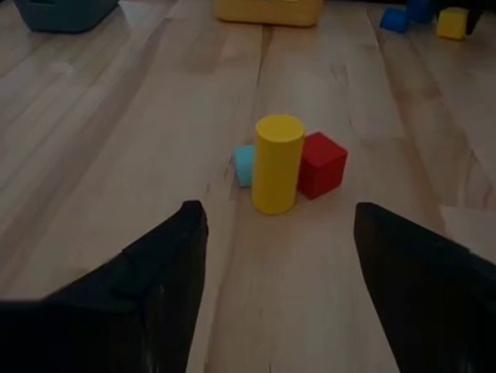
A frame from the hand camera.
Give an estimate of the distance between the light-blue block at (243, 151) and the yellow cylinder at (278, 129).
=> Around 0.055 m
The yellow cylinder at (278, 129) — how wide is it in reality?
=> Around 0.027 m
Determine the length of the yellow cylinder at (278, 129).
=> Around 0.065 m
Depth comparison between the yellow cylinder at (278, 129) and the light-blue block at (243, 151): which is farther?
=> The light-blue block
